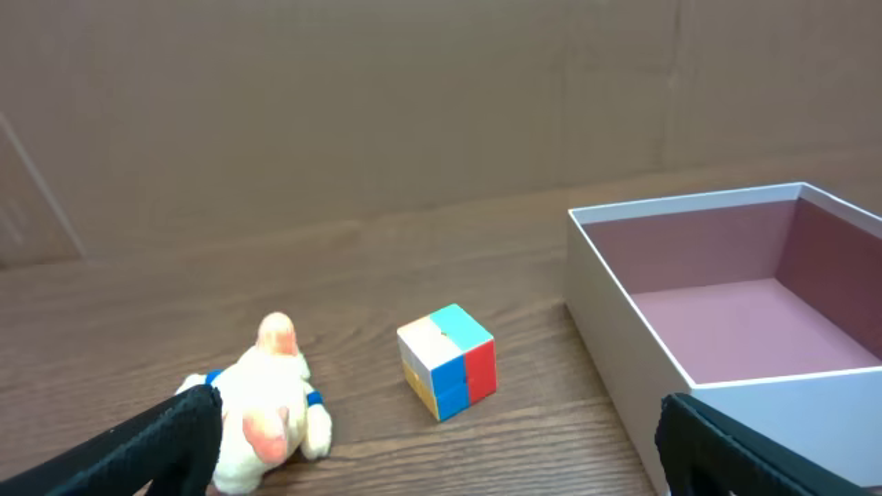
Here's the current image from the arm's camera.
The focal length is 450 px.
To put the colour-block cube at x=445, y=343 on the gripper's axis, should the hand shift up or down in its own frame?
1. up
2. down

2

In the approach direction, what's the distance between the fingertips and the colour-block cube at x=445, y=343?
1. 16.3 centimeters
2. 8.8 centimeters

1

